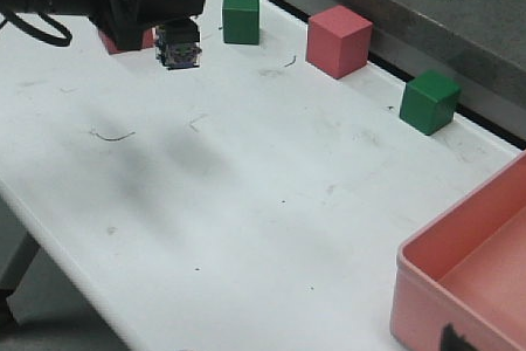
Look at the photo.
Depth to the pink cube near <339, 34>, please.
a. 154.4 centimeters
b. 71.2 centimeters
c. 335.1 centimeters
b
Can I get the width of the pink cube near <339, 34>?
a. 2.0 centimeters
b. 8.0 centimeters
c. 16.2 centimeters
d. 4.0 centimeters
b
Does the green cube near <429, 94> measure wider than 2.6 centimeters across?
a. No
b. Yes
b
